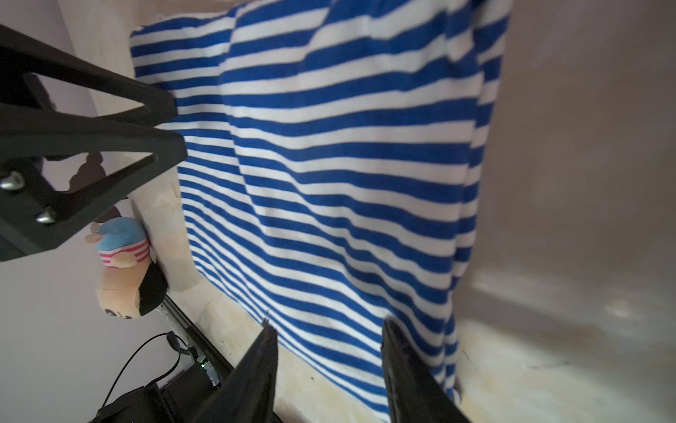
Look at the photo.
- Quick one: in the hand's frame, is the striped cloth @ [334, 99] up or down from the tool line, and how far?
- Up by 8.2 cm
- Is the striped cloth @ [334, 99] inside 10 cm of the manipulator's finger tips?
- Yes
